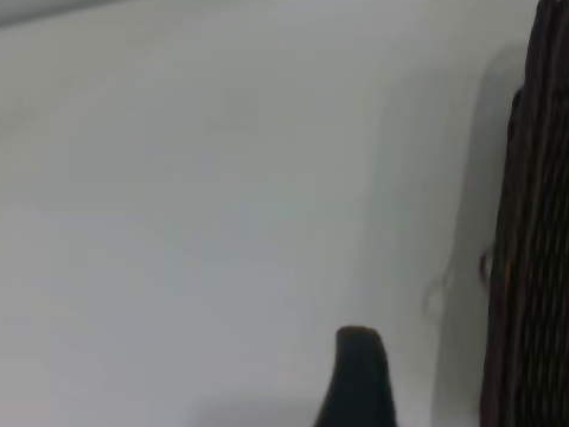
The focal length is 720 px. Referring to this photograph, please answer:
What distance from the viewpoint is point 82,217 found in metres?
0.510

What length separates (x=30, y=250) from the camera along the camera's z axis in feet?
1.657

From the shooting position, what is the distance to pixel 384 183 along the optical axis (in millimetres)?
507

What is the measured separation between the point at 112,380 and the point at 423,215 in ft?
0.771

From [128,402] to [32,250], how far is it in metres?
0.126

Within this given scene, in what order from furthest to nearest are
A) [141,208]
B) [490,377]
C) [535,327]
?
[141,208], [535,327], [490,377]

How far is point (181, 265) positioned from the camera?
0.496 m

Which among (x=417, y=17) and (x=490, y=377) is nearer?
(x=490, y=377)

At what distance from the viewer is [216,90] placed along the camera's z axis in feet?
1.759

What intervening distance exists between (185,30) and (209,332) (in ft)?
0.761

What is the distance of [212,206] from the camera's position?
1.668 feet

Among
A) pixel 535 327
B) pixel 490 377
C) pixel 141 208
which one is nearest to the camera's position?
pixel 490 377

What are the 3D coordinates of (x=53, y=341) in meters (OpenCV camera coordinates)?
(-0.153, 0.085, 0.485)

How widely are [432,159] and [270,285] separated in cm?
14.4

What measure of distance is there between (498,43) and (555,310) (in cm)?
20.6

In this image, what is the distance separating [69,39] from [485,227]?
338 mm

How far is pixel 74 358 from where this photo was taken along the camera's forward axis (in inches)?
18.91

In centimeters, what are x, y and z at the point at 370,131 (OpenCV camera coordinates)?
(6.2, -5.9, 52.0)

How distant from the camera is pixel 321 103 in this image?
529mm

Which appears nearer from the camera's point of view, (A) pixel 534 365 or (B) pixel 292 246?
(A) pixel 534 365

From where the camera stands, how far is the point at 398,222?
0.498 m

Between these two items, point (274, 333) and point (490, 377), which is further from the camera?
point (274, 333)

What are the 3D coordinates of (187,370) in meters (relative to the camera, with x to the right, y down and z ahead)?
(-0.063, 0.103, 0.474)
